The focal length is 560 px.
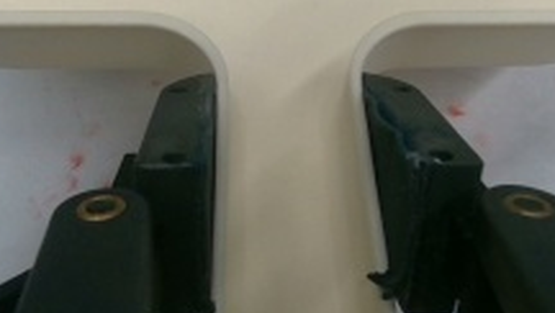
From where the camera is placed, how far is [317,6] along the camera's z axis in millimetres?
128

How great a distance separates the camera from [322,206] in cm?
10.5

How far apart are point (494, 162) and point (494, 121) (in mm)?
13

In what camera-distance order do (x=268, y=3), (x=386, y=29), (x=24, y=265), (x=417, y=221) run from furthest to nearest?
1. (x=24, y=265)
2. (x=268, y=3)
3. (x=386, y=29)
4. (x=417, y=221)

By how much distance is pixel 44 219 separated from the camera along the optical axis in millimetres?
158

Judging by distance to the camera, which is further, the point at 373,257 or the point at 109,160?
the point at 109,160

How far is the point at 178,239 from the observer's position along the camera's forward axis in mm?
78

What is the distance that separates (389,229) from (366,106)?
0.023 meters

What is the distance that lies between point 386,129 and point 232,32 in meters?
0.051

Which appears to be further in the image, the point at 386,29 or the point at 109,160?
the point at 109,160

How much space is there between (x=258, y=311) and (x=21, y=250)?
0.091m

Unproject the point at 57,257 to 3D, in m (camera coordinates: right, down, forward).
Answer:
(-0.025, 0.012, 0.063)

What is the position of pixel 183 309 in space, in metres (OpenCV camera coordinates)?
(-0.014, 0.022, 0.081)

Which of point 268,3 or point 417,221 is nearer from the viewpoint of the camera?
point 417,221

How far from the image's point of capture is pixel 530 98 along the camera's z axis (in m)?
0.165

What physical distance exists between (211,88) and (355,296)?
0.145 ft

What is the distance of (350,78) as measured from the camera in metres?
0.103

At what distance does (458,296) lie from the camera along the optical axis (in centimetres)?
8.2

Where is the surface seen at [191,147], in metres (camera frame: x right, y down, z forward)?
(-0.012, -0.001, 0.080)

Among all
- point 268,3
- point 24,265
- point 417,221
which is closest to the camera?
point 417,221

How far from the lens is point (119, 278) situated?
2.38 inches

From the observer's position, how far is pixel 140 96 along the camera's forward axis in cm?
16.9

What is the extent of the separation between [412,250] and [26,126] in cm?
13.1
